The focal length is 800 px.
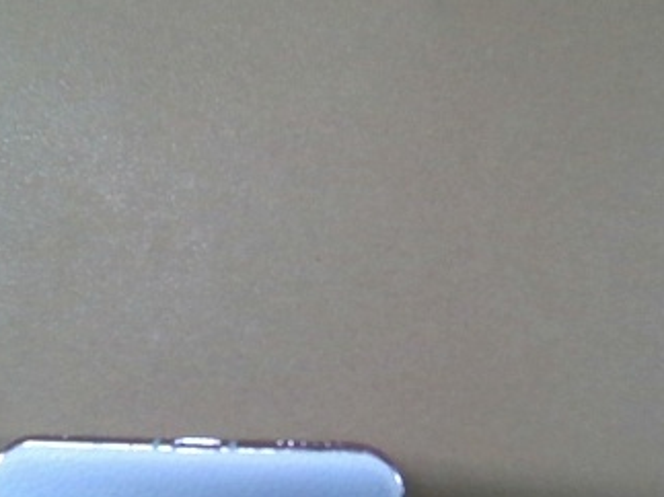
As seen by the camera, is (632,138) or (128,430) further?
(632,138)

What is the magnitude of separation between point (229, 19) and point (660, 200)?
10.0 cm

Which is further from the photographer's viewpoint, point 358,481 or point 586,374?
point 586,374

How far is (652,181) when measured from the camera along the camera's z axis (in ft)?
0.577

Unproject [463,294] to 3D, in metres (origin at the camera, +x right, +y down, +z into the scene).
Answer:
(0.027, 0.010, 0.167)

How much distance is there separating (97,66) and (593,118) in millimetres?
106

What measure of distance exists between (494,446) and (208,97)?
93mm

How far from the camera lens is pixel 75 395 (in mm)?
154

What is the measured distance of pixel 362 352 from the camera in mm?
163

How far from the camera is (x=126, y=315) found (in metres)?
0.158

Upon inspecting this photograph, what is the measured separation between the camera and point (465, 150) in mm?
172

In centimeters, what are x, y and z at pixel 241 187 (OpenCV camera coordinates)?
(-1.9, -1.2, 16.5)

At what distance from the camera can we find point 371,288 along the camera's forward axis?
16.5cm

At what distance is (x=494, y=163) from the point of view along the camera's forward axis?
172 millimetres

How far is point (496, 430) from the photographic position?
163mm

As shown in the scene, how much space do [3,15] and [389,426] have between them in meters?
0.117

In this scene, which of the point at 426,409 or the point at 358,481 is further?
the point at 426,409

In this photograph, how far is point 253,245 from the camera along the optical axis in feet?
0.537

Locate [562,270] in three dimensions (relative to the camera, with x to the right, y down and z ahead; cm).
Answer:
(4.8, 0.5, 17.0)

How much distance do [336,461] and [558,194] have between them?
7.5cm

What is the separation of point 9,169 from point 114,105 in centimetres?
2.5
